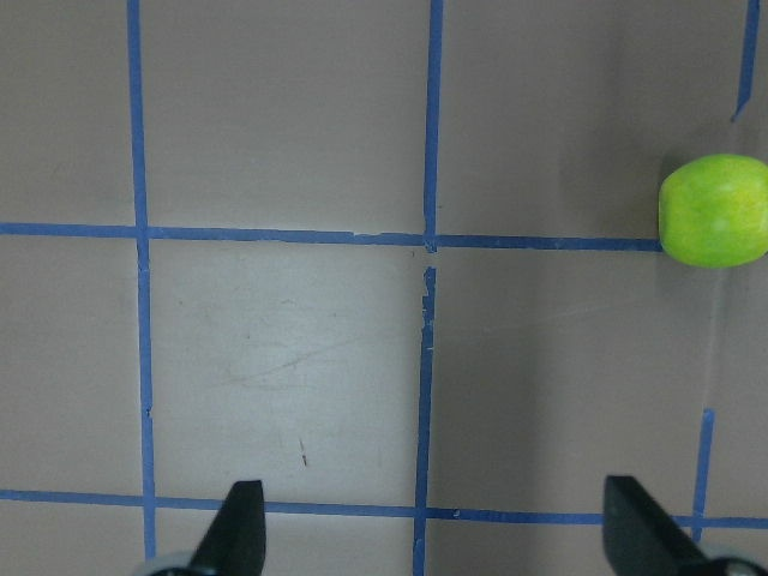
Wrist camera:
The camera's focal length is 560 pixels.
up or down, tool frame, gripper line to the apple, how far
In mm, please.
95 millimetres up
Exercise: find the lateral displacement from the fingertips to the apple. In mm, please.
210 millimetres to the right
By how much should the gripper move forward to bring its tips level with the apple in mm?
235 millimetres
